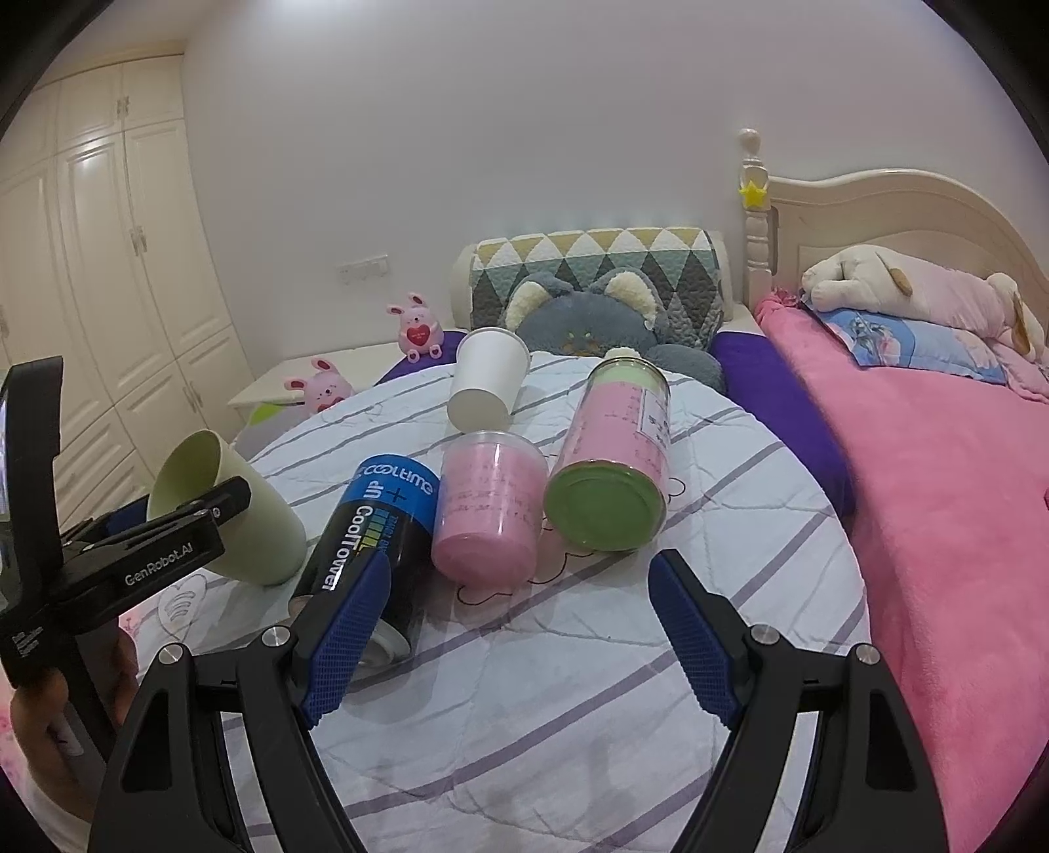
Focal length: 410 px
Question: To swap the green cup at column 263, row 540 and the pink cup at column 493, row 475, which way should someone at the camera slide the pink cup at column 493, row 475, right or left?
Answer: left

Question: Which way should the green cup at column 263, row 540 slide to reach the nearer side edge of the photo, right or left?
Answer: left

